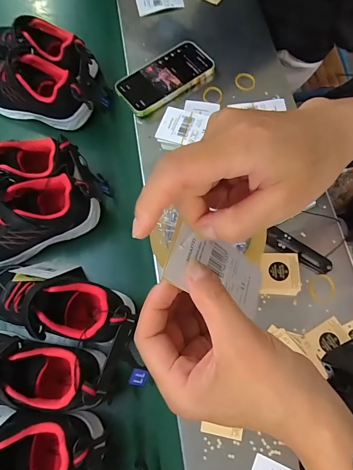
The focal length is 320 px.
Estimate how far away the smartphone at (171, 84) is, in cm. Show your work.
Edge pixels: (127, 104), (207, 54)
Real span across the line of sight ≈ 14.6 cm
Apparent span = √((207 - 127)² + (104 - 54)²) = 94 px
Distance from the camera = focal length × real span / apparent span = 320 × 14.6 / 94 = 49.7 cm
